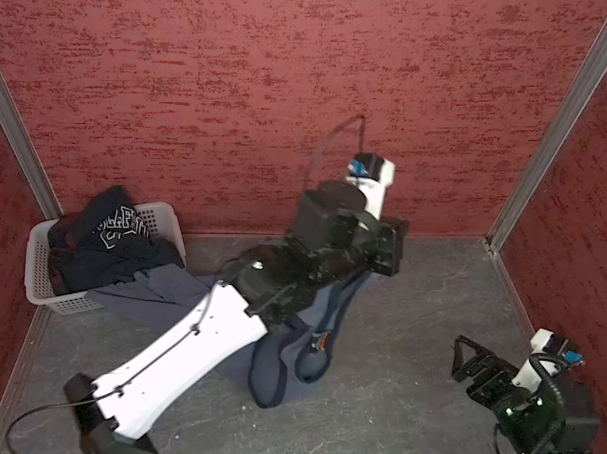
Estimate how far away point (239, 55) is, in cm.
88.2
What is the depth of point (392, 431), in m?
0.90
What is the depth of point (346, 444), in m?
0.88
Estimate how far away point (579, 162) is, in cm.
97.0
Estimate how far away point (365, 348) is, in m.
1.03
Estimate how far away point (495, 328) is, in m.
1.06
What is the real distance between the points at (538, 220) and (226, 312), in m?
0.97
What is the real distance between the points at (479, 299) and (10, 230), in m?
1.12
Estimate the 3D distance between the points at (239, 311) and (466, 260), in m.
0.93
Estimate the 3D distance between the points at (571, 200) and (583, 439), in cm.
67.3
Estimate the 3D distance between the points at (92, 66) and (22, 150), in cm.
27.3
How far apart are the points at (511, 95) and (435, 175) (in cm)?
22.5
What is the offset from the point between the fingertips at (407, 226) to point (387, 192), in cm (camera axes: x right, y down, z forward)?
-5.2, -3.3, -8.3
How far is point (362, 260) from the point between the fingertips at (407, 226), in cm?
13.7
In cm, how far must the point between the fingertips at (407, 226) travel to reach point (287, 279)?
26.1
